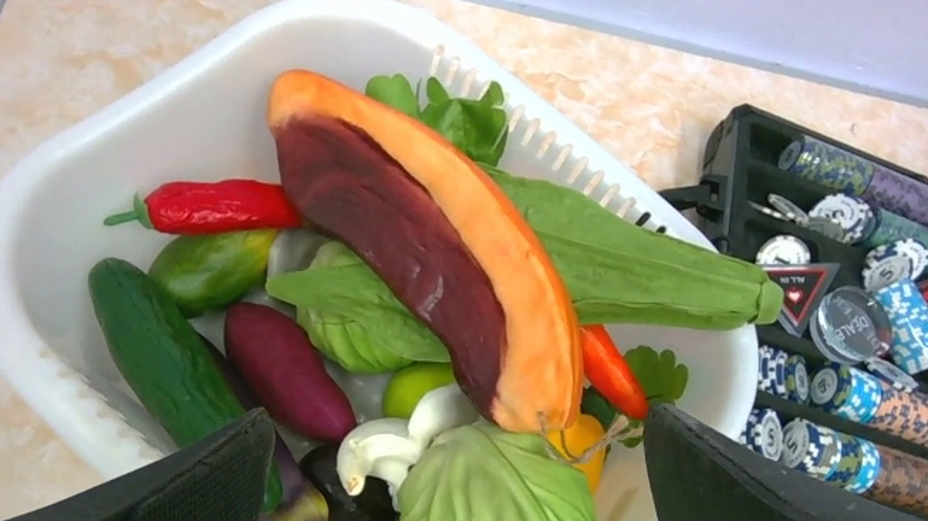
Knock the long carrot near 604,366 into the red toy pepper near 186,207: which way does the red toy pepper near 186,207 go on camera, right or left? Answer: left
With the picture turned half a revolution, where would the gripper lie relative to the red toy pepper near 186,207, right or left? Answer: left
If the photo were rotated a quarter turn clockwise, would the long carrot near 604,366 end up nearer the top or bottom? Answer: bottom
